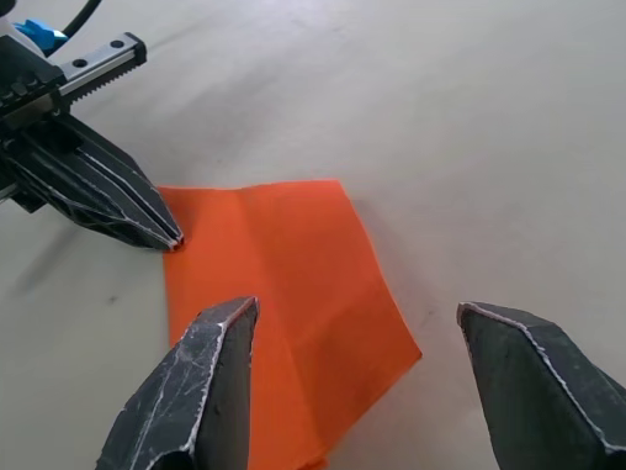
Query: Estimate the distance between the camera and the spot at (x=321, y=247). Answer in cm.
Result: approximately 15.5 cm
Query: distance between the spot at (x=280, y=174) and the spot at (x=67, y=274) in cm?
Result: approximately 9.8 cm
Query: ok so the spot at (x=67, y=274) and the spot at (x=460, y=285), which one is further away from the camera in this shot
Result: the spot at (x=67, y=274)
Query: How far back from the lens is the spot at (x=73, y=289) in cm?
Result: approximately 19.4 cm
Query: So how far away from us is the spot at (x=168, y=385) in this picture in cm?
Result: approximately 6.7 cm
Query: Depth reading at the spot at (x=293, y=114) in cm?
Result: approximately 21.5 cm
